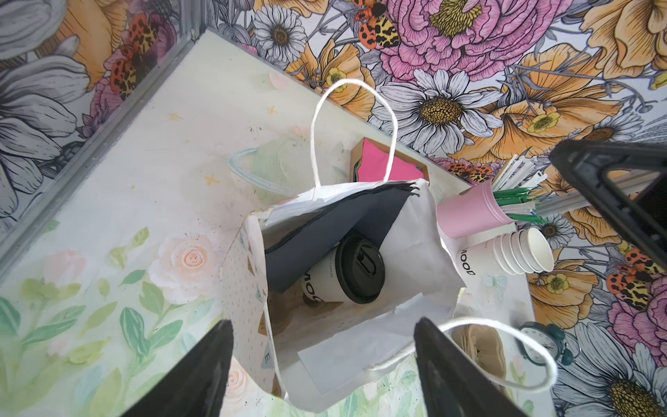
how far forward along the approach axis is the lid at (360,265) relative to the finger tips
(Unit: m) 0.189
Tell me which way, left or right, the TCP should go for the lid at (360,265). right
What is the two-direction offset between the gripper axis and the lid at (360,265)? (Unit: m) right: 0.047, then down: 0.131
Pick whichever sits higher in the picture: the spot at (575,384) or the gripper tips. the gripper tips
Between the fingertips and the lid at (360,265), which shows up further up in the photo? the lid at (360,265)
